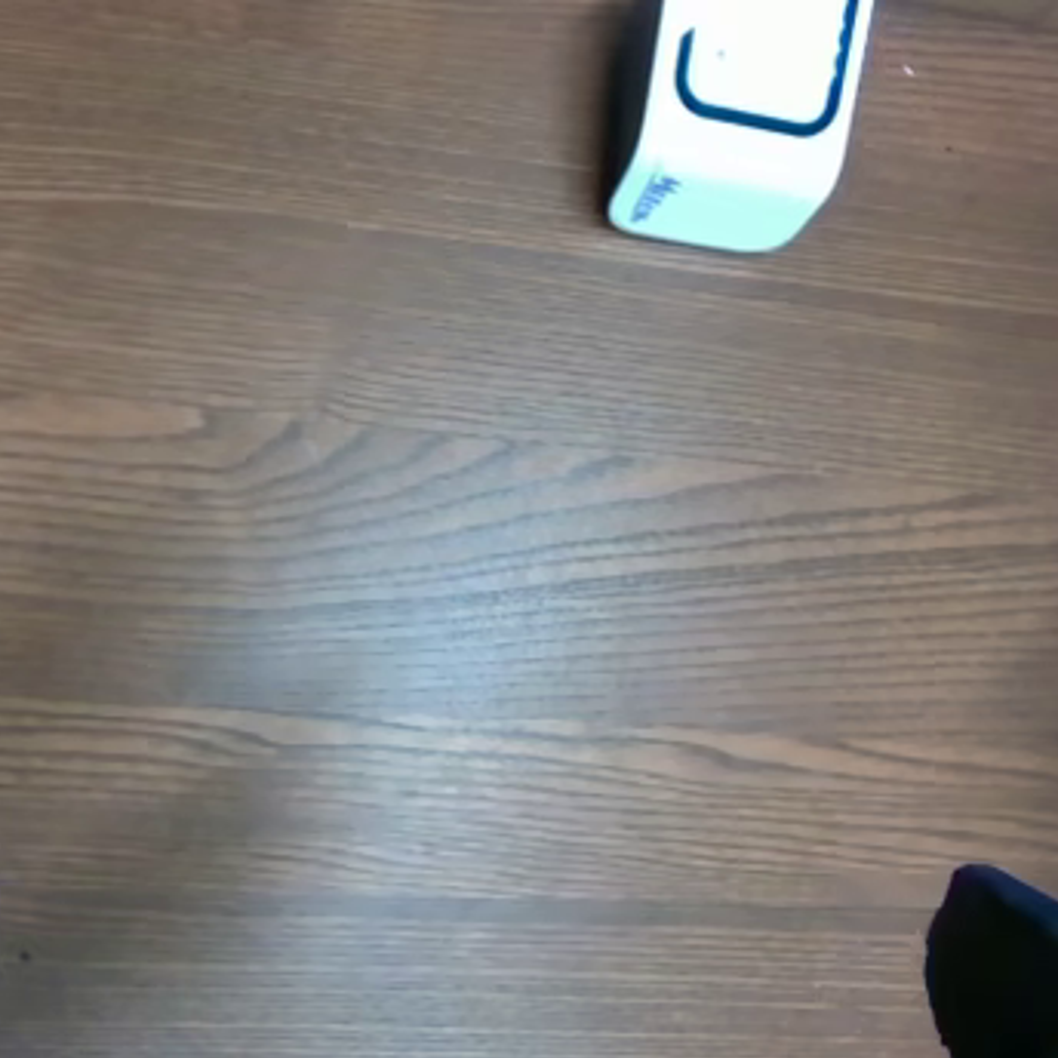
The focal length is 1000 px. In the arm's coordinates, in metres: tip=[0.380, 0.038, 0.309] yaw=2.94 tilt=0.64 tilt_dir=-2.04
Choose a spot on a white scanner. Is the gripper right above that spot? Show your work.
White scanner: pixel (739, 66)
Going straight down, the gripper lands at: (288, 764)
Error right in the image ≈ 0.167 m
Error up in the image ≈ 0.283 m
Image right, in the arm's axes = (cos(yaw), sin(yaw)) = (cos(2.94), sin(2.94)) = (-0.980, 0.200)
Image up, in the arm's axes = (-sin(yaw), cos(yaw)) = (-0.200, -0.980)
Move = error right · image right + error up · image up = 0.167 · (-0.980, 0.200) + 0.283 · (-0.200, -0.980) = (-0.220, -0.244) m
New position = tip + move = (0.380, 0.038) + (-0.220, -0.244) = (0.160, -0.206) m
Distance to move = √((-0.220)² + (-0.244)²) = 0.329 m
Lined up (within 0.02 m)? 0.329 ≥ 0.02, so no
